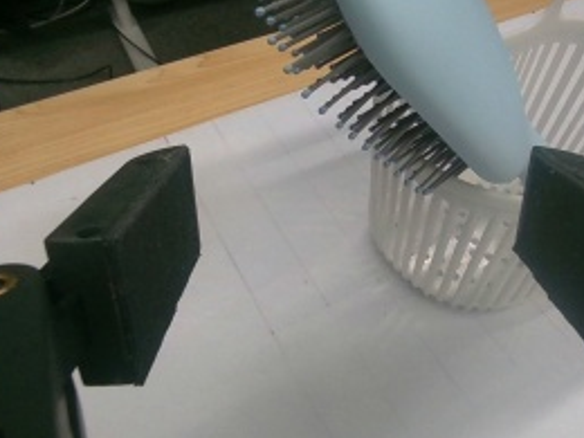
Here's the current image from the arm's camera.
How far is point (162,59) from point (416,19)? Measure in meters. 1.451 meters
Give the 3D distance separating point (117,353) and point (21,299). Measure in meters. Best guess: 0.017 meters.
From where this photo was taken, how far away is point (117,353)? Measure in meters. Approximately 0.081 meters.
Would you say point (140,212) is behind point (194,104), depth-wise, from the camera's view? Nope.
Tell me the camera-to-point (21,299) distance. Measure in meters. It's 0.071 meters away.
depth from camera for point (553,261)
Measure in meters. I'd estimate 0.094 meters.
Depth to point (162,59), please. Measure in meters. Close to 1.440 meters.
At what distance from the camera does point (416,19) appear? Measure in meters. 0.108 meters.
